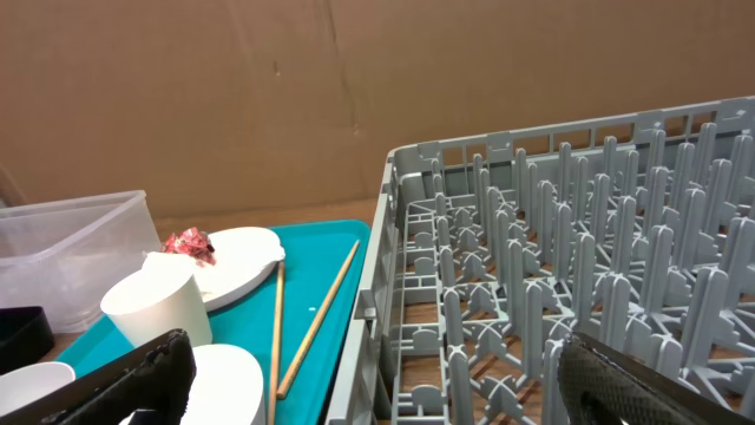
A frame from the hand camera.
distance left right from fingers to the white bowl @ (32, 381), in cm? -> To be in line with the white bowl @ (32, 381), the fingertips should slide 29.7 cm left.
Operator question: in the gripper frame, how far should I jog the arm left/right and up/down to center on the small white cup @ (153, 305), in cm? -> To line the gripper up with the small white cup @ (153, 305) in its own frame, it should move 18.2 cm left and 12.9 cm down.
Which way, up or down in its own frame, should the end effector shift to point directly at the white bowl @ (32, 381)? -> In the tool frame, pointing straight at the white bowl @ (32, 381) requires the gripper to move down.
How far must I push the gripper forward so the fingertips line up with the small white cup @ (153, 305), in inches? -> Projected onto the approach axis, the distance from the fingertips to the small white cup @ (153, 305) comes to 7.0 in.
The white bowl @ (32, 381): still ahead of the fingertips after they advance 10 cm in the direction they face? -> yes
